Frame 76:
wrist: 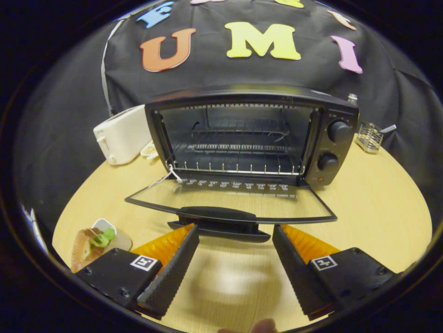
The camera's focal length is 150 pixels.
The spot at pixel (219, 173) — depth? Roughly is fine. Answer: Estimated at 306 mm.
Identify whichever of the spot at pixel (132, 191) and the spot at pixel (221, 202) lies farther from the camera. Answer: That's the spot at pixel (132, 191).
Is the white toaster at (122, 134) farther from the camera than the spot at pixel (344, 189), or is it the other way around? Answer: I think the white toaster at (122, 134).
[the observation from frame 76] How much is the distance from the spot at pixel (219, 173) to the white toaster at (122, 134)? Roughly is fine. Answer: 333 mm
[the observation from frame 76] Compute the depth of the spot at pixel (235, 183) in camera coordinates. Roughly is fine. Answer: Somewhere near 302 mm.
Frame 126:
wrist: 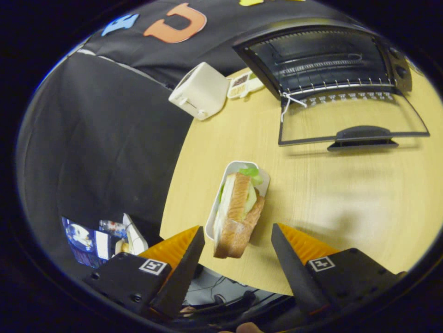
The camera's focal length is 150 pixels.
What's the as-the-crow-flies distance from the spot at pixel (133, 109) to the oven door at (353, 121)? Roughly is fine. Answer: Close to 927 mm.
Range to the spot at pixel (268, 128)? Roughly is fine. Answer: Roughly 323 mm from the viewpoint.
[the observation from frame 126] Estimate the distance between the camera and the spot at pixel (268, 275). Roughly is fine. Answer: I'd say 187 mm.
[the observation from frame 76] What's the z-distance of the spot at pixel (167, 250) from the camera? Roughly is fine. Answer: 90 mm, roughly.
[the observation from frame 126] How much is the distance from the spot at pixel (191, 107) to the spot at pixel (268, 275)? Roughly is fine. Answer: Just about 526 mm.
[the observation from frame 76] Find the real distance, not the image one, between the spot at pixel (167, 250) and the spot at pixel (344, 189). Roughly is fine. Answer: Just about 356 mm.
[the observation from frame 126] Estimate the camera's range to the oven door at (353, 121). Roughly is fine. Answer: 177 mm.
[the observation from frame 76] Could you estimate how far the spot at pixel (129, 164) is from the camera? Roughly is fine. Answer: I'd estimate 427 mm.
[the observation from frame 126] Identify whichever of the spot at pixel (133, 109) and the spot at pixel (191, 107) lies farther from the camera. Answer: It would be the spot at pixel (133, 109).
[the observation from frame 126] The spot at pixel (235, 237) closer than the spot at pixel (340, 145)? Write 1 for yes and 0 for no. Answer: 1
